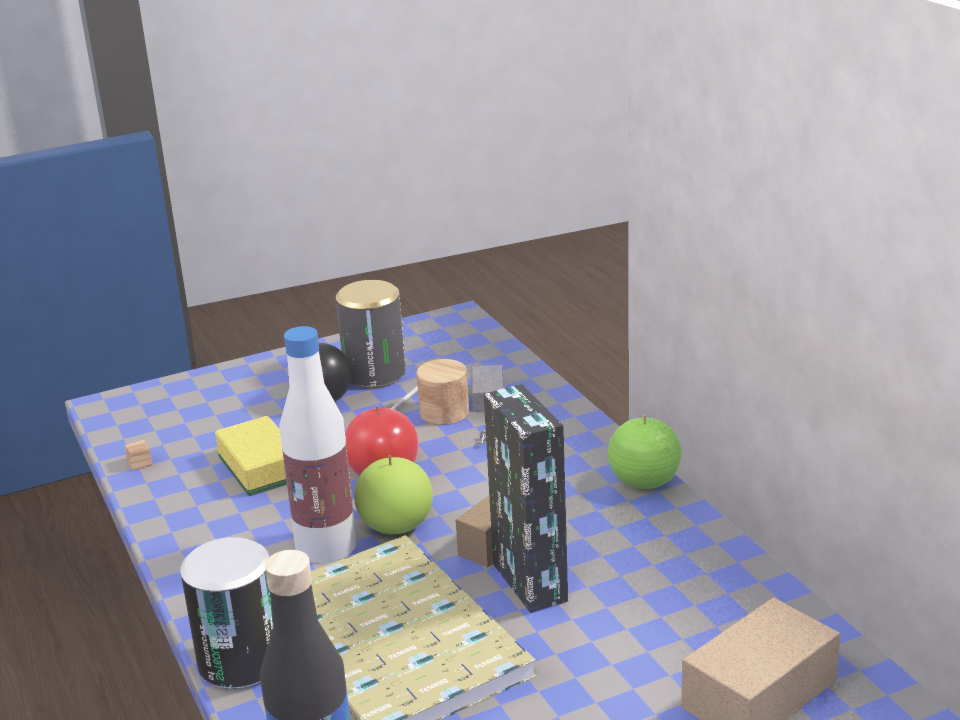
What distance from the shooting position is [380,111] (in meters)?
3.708

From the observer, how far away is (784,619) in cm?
118.2

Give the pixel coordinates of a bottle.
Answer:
[315,456]

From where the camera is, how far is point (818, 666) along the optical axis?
45.54 inches

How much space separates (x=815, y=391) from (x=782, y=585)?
1.301ft

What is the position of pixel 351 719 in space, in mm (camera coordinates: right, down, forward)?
(-105, 295, 1172)

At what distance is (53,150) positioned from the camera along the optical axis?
9.004 feet

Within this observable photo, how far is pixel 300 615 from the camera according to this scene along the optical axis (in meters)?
0.982

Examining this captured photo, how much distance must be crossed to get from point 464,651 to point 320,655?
244 mm

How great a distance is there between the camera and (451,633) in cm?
123.9

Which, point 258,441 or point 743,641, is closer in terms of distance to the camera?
point 743,641

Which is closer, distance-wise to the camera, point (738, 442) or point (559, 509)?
point (559, 509)

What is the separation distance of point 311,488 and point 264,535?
4.57 inches

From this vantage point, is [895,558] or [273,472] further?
[895,558]

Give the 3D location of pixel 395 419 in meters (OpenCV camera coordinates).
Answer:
(-0.087, 0.061, 1.473)

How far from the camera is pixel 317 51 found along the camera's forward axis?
3.581 meters

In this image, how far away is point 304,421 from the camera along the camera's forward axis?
4.292 feet

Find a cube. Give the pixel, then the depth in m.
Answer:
[138,455], 1.538 m

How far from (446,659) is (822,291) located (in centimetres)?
64.7
